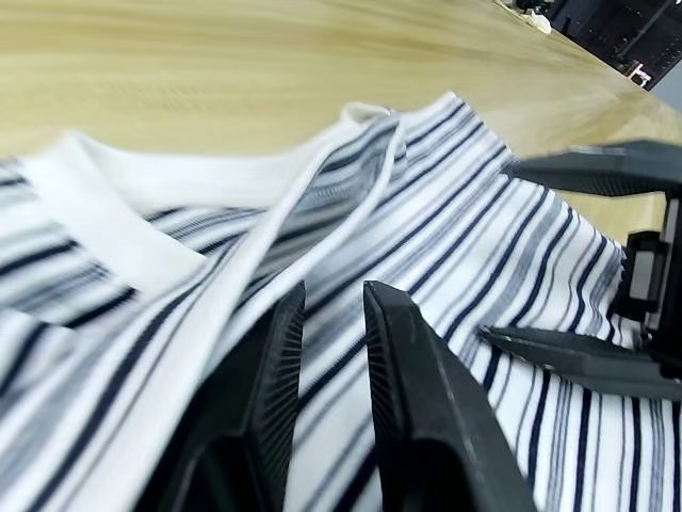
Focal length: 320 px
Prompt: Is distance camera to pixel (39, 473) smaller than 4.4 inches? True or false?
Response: True

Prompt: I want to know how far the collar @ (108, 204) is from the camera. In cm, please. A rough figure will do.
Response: 11

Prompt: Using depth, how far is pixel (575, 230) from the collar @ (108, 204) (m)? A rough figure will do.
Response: 0.24

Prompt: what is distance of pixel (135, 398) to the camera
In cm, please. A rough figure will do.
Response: 7

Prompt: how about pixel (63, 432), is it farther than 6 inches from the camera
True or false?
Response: False

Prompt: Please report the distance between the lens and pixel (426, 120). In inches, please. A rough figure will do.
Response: 9

